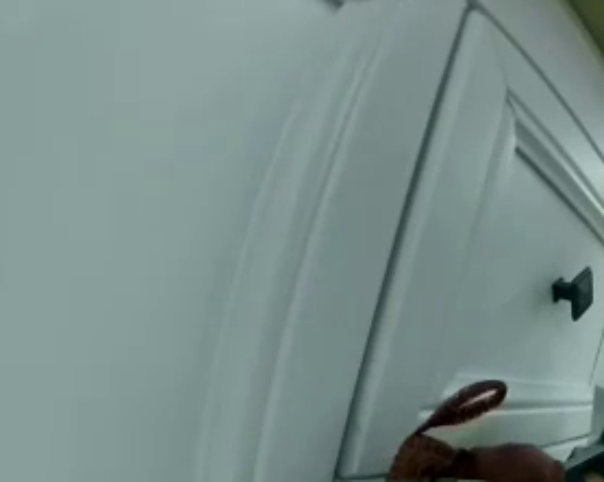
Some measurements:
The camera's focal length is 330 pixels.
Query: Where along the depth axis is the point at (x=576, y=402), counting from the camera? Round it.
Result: The depth is 17 cm.
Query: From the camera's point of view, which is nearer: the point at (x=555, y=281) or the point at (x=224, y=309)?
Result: The point at (x=224, y=309), it seems.
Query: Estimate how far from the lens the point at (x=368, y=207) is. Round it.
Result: 11 cm from the camera.
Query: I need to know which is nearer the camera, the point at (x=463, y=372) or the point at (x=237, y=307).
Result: The point at (x=237, y=307) is the nearer one.
